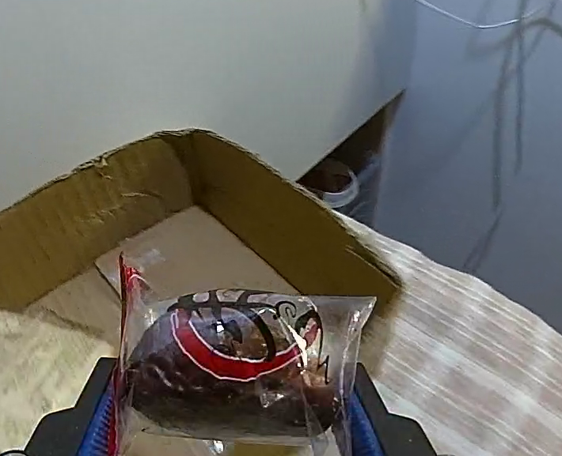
Operator: Depth comparison between the surface at <159, 70> and the surface at <313, 323>: which is farther?
Robot: the surface at <159, 70>
Operator: What's the distance from my viewpoint to the surface at <368, 84>? (in centimeters)
Robot: roughly 57.7 cm
Operator: How far is the surface at <288, 5> from me, looking through this camera? (in centimeters)
Robot: roughly 39.0 cm
Operator: Tell me if the surface at <196, 443> is nearer to the camera than 8.3 cm. (Y/N)
Robot: N
Operator: How far does the surface at <486, 425> lie from the point of view of this shot? (in centimeters)
Robot: roughly 20.7 cm
Operator: Any idea how far the surface at <159, 70> is from the surface at <313, 323>? (in centimeters)
Robot: roughly 26.3 cm
Operator: What's the range from the camera to the surface at <138, 226>? (in centimeters)
Robot: roughly 28.8 cm
Operator: Next, the distance between the surface at <138, 226> and the surface at <288, 5>. (in centimeters)
Robot: roughly 23.6 cm
